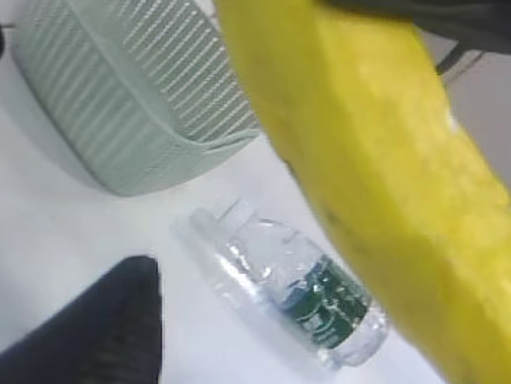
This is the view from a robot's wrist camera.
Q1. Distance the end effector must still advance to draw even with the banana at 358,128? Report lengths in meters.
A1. 0.07 meters

